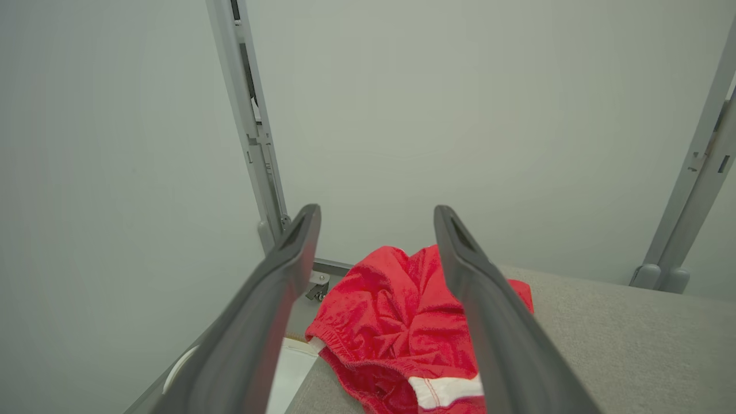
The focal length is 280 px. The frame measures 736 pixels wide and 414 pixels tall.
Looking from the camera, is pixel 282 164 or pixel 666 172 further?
pixel 282 164

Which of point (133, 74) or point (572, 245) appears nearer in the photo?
point (133, 74)

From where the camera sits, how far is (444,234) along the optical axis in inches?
3.63

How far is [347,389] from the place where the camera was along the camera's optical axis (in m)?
0.268

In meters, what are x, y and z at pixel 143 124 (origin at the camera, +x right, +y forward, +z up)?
(-0.436, 0.529, 0.143)

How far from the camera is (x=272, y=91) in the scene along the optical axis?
76.9 cm

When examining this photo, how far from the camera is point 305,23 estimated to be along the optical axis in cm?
65.6

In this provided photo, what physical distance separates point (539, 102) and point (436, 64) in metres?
0.223

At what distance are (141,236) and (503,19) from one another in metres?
0.827

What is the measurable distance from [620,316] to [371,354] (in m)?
0.324

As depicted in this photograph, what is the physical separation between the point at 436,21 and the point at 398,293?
21.33 inches

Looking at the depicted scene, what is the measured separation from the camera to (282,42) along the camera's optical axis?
2.283 ft

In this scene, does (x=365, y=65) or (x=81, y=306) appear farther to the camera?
(x=365, y=65)

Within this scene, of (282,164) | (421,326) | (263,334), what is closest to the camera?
(263,334)

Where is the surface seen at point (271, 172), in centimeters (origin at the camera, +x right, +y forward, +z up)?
(-29.3, 85.5, 7.7)

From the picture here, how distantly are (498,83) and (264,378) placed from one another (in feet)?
2.127

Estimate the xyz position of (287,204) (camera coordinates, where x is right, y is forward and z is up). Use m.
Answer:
(-0.264, 0.925, -0.023)

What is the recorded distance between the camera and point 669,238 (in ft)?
1.860

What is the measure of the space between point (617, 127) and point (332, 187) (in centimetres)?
67.3

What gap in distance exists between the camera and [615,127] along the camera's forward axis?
526 millimetres

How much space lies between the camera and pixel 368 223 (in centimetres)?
83.6

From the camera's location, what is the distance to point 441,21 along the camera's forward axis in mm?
559

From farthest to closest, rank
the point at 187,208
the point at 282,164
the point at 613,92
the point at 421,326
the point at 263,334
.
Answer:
the point at 282,164
the point at 187,208
the point at 613,92
the point at 421,326
the point at 263,334
